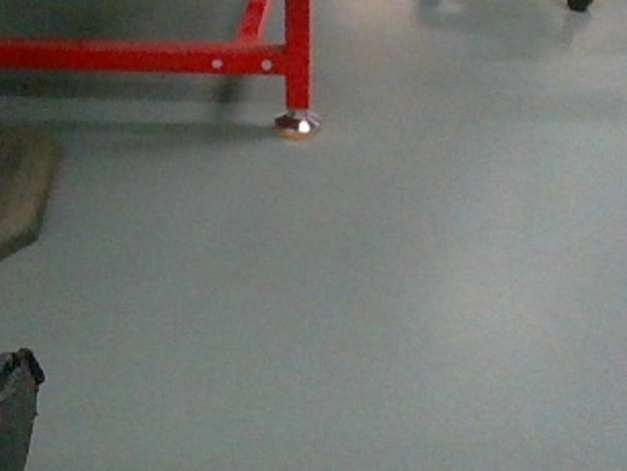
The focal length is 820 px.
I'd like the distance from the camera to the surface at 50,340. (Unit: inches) about 38.1 in
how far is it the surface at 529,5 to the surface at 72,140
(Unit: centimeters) about 118.6 cm
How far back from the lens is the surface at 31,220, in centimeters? about 112.8 cm
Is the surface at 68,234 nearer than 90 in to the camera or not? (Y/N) Y
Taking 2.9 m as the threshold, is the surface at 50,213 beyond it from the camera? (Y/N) N
